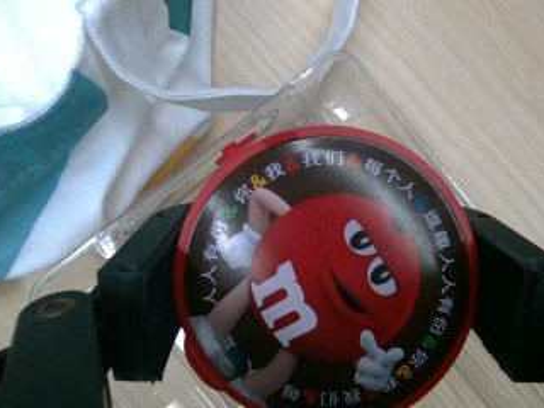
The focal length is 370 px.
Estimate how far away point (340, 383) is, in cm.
7.6
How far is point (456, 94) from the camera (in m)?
0.237
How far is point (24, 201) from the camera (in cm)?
14.7
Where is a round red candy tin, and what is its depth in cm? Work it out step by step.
Position in the image: (327, 274)
Opposite edges: (177, 266), (475, 266)
Size in the image = 475 − 177 = 298 px
Physical size ≈ 6.2 cm
Depth = focal length × physical size / size in the image = 370 × 6.2 / 298 = 7.7 cm
